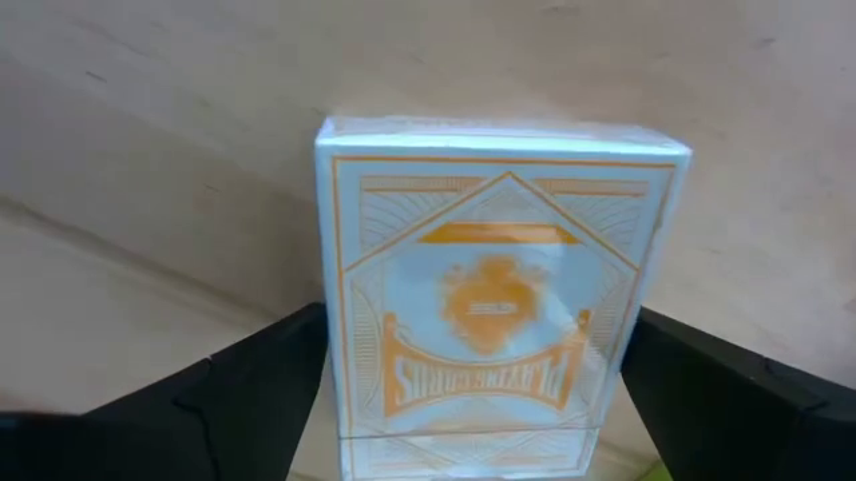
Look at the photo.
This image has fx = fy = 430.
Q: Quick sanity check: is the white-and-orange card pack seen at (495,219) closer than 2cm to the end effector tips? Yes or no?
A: No
